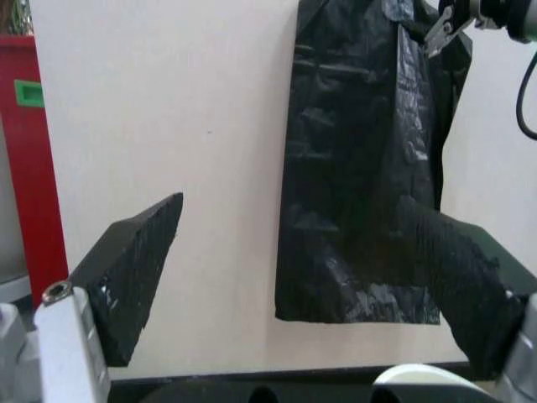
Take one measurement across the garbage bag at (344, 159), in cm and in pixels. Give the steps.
Real size: about 29.3 cm
Endpoints: (285, 153), (442, 169)
Apparent size = sqrt((442 - 285)^2 + (169 - 153)^2) = 158 px
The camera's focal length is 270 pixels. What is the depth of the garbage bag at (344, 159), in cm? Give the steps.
Depth = focal length * real size / apparent size = 270 * 29.3 / 158 = 50.1 cm
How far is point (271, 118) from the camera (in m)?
0.513
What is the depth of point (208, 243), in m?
0.561
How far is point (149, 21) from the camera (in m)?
0.442
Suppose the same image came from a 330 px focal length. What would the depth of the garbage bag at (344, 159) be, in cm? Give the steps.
Depth = focal length * real size / apparent size = 330 * 29.3 / 158 = 61.2 cm
